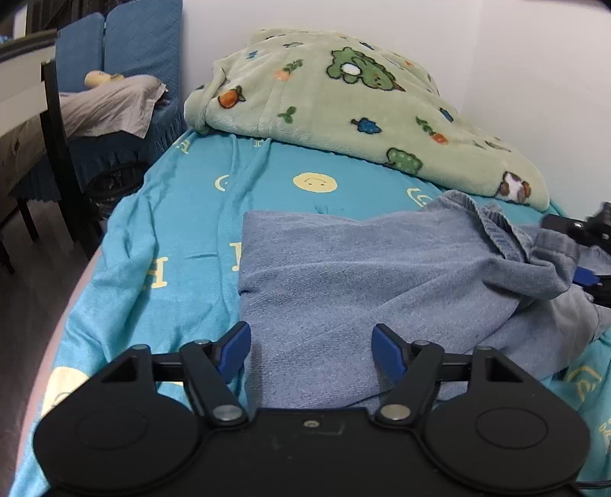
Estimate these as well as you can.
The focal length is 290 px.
Q1. Does the spot at (x=81, y=322) appear closer to the camera than the spot at (x=121, y=281) in this picture? Answer in JSON.
A1. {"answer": true}

Q2. Tell me which of the spot at (x=230, y=204) and the spot at (x=261, y=119) sits nearer to the lens. Answer in JSON.
A2. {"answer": "spot at (x=230, y=204)"}

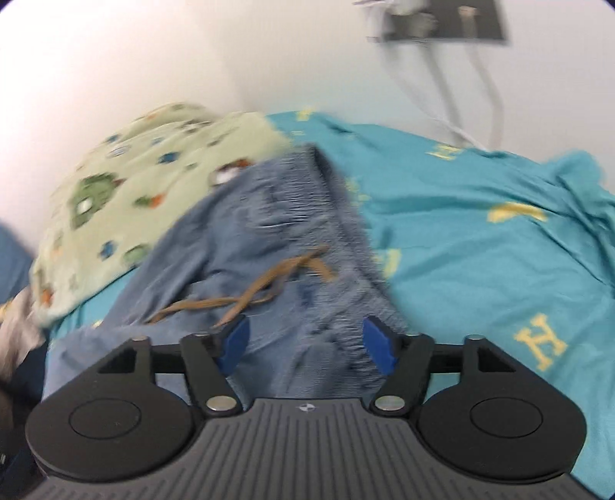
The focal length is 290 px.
Q3. Does the spot at (x=213, y=176) appear closer to the camera than the spot at (x=326, y=101) in this picture? Answer in JSON.
A3. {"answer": true}

Q4. Tell me which of the spot at (x=321, y=60) and the spot at (x=468, y=215) sits nearer to the lens. Answer in JSON.
A4. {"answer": "spot at (x=468, y=215)"}

